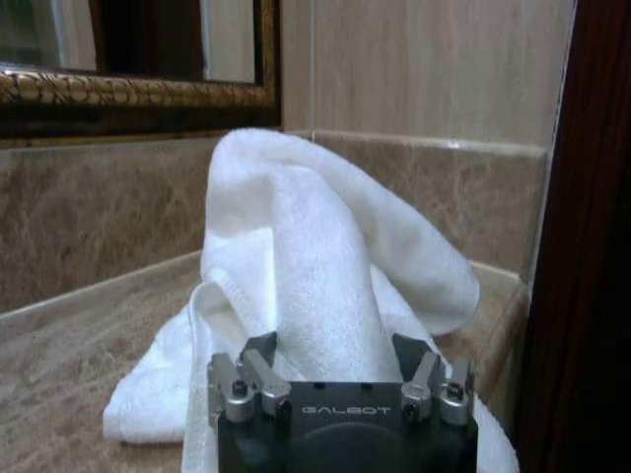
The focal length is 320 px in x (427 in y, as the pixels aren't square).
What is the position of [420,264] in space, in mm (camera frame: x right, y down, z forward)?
(78, 14, 250)

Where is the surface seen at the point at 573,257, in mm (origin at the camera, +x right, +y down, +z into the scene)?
(275, 14, 346)

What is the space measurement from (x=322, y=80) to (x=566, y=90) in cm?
33.9

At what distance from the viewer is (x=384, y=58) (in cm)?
47.3

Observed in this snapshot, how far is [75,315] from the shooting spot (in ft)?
0.974

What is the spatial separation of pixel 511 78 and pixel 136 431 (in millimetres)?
444

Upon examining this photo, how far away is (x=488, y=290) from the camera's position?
362 millimetres

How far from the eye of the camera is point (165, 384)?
0.632ft

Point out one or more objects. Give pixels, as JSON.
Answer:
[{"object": "towel", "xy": [315, 267]}]

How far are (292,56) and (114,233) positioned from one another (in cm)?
33.1

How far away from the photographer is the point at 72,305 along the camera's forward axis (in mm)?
310

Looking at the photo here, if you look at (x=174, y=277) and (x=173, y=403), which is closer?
(x=173, y=403)

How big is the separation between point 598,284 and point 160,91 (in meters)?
0.506

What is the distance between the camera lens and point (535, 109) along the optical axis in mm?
364

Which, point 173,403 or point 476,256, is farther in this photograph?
point 476,256

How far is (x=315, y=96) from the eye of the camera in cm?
55.4

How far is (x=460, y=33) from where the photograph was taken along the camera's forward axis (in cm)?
40.4

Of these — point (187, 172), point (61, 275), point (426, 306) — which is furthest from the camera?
point (187, 172)
